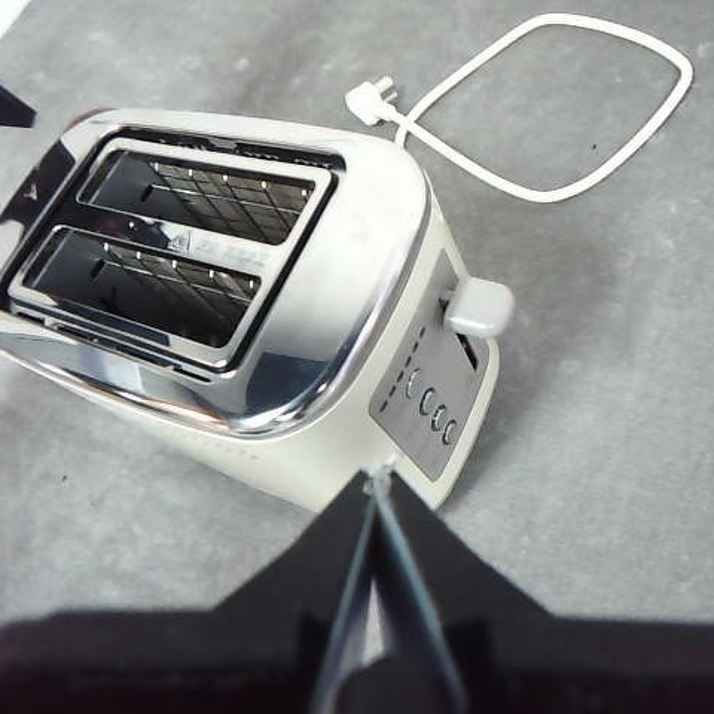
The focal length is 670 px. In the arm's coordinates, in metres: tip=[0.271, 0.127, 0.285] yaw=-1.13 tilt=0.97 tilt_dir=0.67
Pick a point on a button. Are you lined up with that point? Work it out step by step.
Button: pixel (427, 400)
Going straight down, the gripper lands at: (553, 685)
Offset right in the picture ~ -0.033 m
Offset up in the picture ~ 0.112 m
Picture right, in the arm's axes = (cos(yaw), sin(yaw)) = (cos(-1.13), sin(-1.13)) = (0.427, -0.904)
Picture up, in the arm's axes = (-sin(yaw), cos(yaw)) = (0.904, 0.427)
Move = offset right * picture right + offset up * picture up = -0.033 * (0.427, -0.904) + 0.112 * (0.904, 0.427) = (0.087, 0.078) m
Goal = tip + move = (0.271, 0.127) + (0.087, 0.078) = (0.358, 0.205) m
Distance to move = sqrt(0.087**2 + 0.078**2) = 0.117 m
Lined up (within 0.02 m)? 0.117 >= 0.02, so no
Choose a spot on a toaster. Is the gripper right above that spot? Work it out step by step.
Toaster: pixel (252, 286)
Going straight down, the gripper lands at: (553, 685)
Offset right in the picture ~ -0.096 m
Offset up in the picture ~ 0.147 m
Picture right, in the arm's axes = (cos(yaw), sin(yaw)) = (cos(-1.13), sin(-1.13)) = (0.427, -0.904)
Picture up, in the arm's axes = (-sin(yaw), cos(yaw)) = (0.904, 0.427)
Move = offset right * picture right + offset up * picture up = -0.096 * (0.427, -0.904) + 0.147 * (0.904, 0.427) = (0.092, 0.150) m
Goal = tip + move = (0.271, 0.127) + (0.092, 0.150) = (0.363, 0.277) m
Distance to move = sqrt(0.092**2 + 0.150**2) = 0.176 m
Lined up (within 0.02 m)? 0.176 >= 0.02, so no
